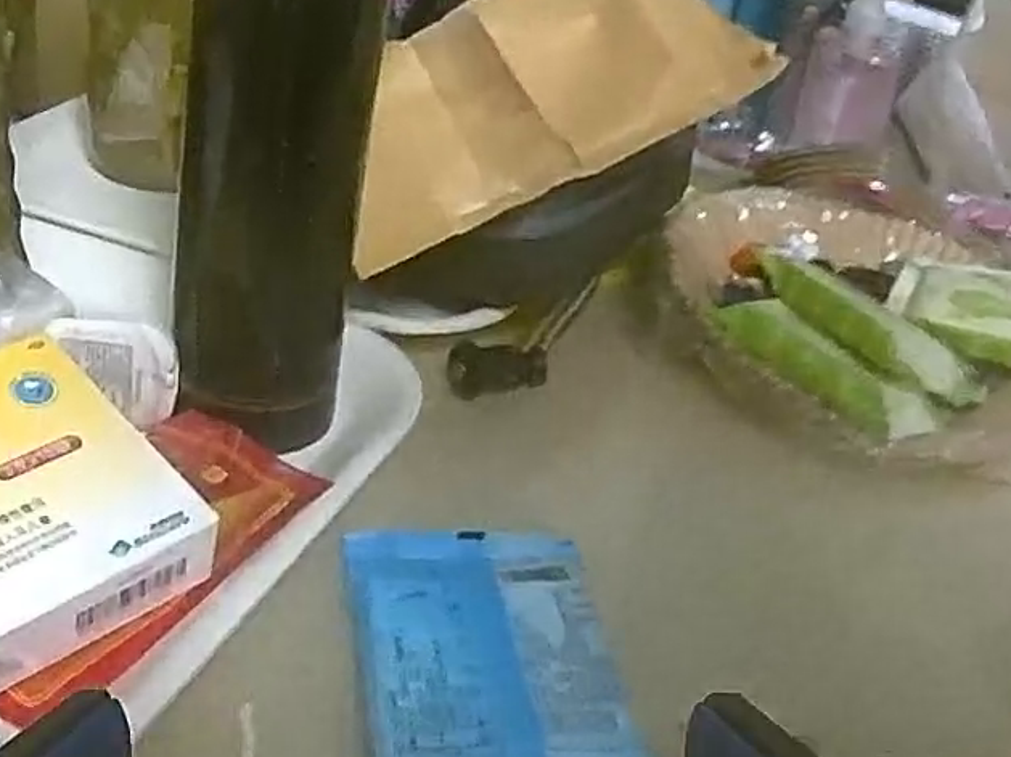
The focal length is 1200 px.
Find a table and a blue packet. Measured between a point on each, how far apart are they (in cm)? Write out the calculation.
Table: at (823, 560), depth: about 43.9 cm
Blue packet: at (494, 672), depth: about 33.9 cm
Gap in the image plane: about 13.6 cm
Depth gap = 43.9 - 33.9 = 10.0 cm
Distance = sqrt(gap in the image plane^2 + depth gap^2) = sqrt(13.6^2 + 10.0^2) = 16.9 cm
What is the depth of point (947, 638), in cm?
40.8
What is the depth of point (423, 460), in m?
0.456
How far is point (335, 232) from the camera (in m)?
0.412
